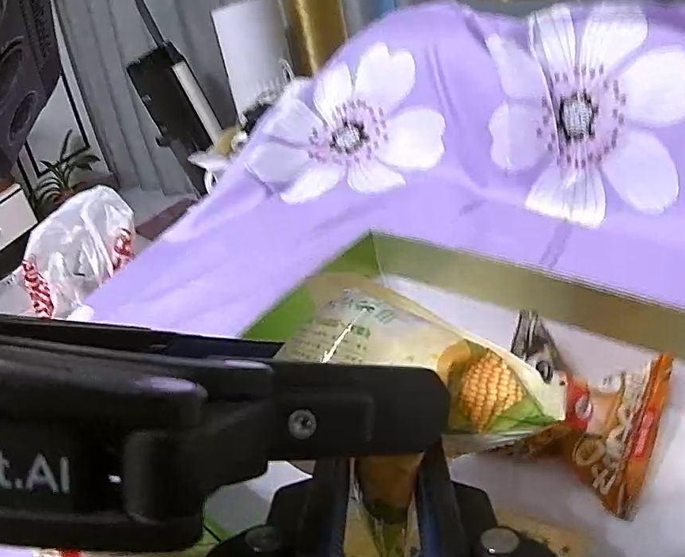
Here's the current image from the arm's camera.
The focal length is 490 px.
[request] hey which is further back, the spot at column 544, row 520 or the spot at column 41, row 188
Tell me briefly.
[reply] Probably the spot at column 41, row 188.
[request] How far is the spot at column 365, row 353 from where the picture was taken (centimeters)? Tell me briefly.
[reply] 11.7 centimeters, roughly.
[request] need distance the orange packet located at column 620, row 440 to the spot at column 544, row 520
Answer in centimeters. Answer in a sentence.
[reply] They're about 5.4 centimeters apart.
[request] Which lies at a shorter distance from the camera: the spot at column 517, row 495 or the orange packet located at column 620, row 440? Answer in a sentence.
[reply] It's the orange packet located at column 620, row 440.
[request] How long would a straight line from the spot at column 539, row 88 to the spot at column 517, row 495 be (centimeters)? Tell me briefly.
[reply] 37.5 centimeters or so.
